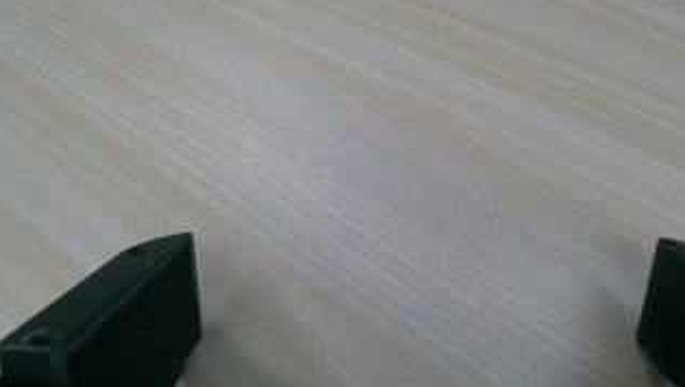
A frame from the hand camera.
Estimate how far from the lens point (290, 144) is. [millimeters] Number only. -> 127
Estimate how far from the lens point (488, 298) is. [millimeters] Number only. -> 103
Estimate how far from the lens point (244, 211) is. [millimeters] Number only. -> 118
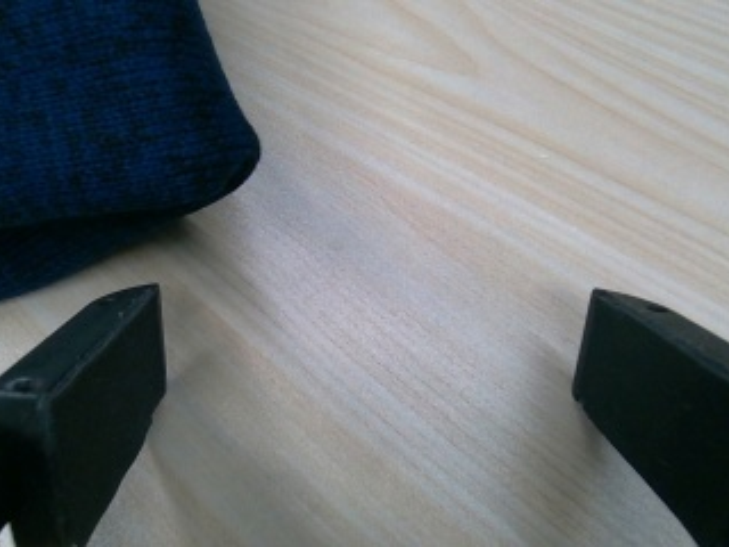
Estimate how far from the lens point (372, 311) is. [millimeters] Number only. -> 114
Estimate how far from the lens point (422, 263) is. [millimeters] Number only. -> 121
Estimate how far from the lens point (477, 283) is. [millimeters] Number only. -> 119
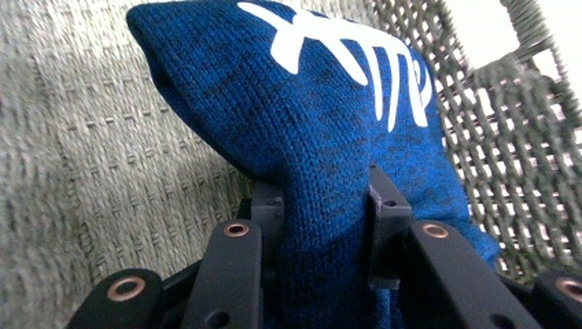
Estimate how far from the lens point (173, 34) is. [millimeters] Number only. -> 86
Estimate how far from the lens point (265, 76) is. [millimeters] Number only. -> 86
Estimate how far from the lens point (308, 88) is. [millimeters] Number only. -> 89
